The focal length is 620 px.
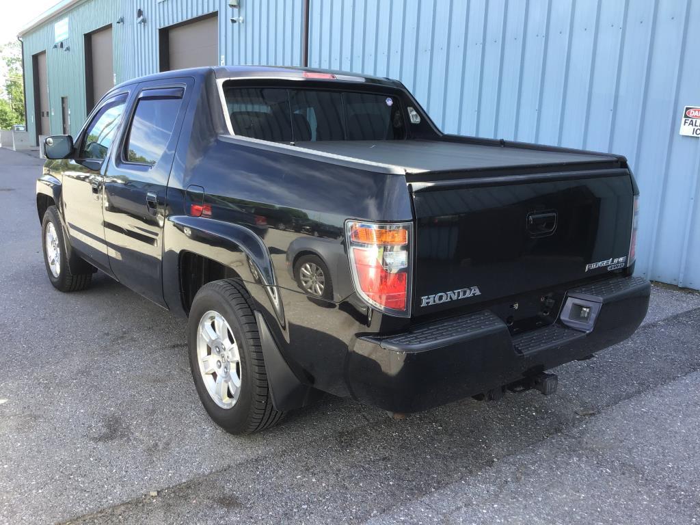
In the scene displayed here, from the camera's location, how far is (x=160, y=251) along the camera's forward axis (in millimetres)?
3564

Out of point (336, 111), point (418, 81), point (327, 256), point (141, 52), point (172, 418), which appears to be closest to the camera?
point (327, 256)

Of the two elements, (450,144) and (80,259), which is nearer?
(450,144)

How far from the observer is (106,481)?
9.03 ft

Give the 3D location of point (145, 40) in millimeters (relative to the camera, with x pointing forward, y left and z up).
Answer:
(17547, 5749, 6250)

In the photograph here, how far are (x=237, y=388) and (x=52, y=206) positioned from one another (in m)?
3.54

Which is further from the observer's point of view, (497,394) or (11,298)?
(11,298)

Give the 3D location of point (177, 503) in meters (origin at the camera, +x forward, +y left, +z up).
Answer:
(2.61, 0.72, -1.01)

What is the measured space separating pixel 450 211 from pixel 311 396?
1090 mm

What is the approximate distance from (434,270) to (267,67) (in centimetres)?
209

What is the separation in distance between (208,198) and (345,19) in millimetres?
7206

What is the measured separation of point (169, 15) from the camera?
15742 mm

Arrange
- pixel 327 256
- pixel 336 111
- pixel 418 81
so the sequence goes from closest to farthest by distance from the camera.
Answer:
pixel 327 256 < pixel 336 111 < pixel 418 81

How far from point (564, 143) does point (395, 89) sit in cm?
311

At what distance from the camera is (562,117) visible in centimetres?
676

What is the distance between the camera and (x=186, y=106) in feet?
11.6

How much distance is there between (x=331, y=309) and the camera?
2.48 meters

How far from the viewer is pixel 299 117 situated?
3.82 meters

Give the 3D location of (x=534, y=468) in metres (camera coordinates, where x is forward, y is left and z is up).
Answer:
(2.93, -0.87, -0.97)

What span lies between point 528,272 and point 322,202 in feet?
3.24

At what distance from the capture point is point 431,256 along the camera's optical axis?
2.42m

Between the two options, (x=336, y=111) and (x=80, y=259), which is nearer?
(x=336, y=111)

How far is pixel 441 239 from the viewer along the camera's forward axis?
2441 millimetres
